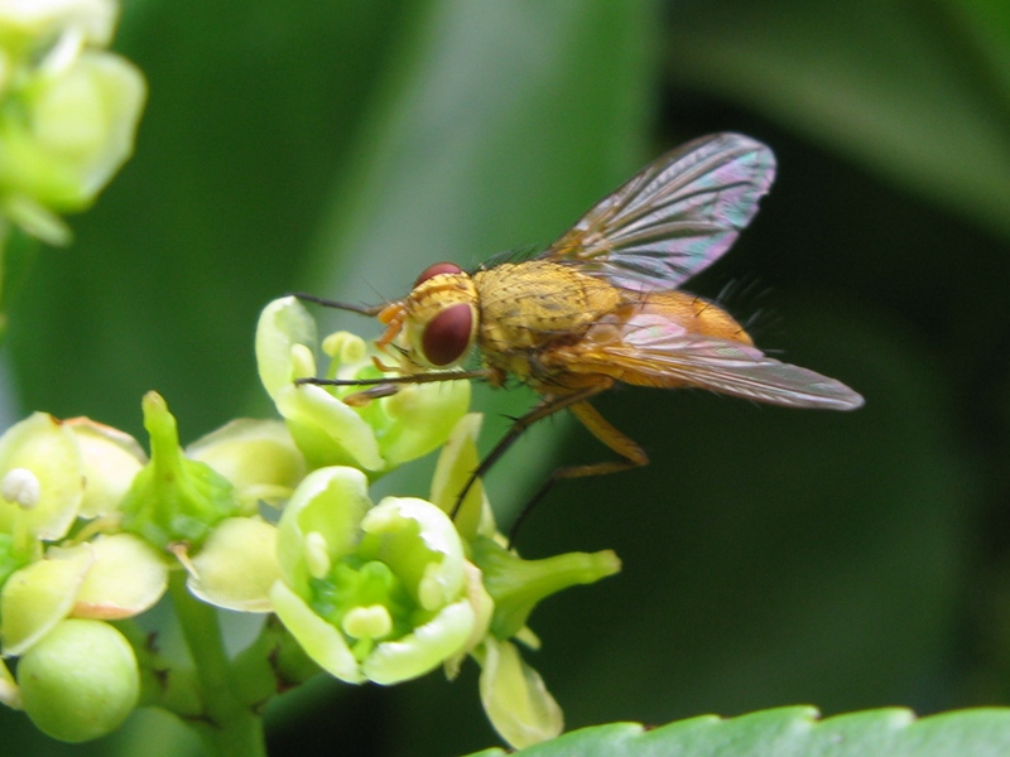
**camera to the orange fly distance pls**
About 0.074m

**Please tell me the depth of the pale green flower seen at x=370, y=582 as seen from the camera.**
About 0.055m

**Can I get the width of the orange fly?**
About 0.008m

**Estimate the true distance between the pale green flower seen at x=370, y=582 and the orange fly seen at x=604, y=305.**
About 0.021m

